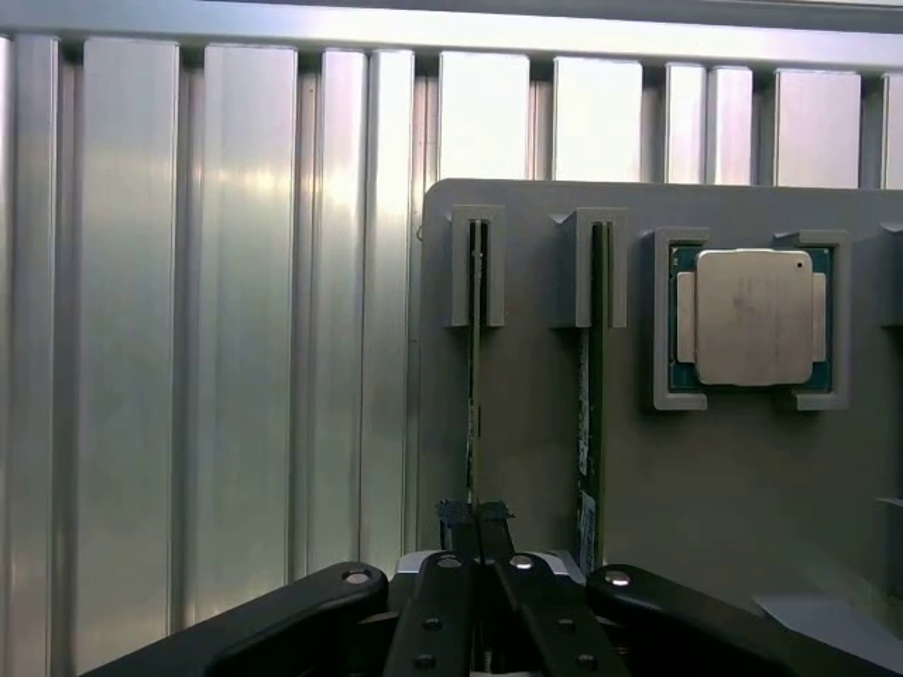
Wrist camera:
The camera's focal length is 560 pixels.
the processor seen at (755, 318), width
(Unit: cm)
About 5.2cm.
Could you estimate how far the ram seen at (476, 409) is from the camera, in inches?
About 6.6in.
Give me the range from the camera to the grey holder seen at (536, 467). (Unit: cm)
About 18.5cm.
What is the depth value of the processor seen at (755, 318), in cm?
About 17.4cm.
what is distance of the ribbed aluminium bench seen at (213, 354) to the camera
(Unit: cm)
About 18.8cm.
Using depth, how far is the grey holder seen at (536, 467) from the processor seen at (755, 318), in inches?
About 3.3in.
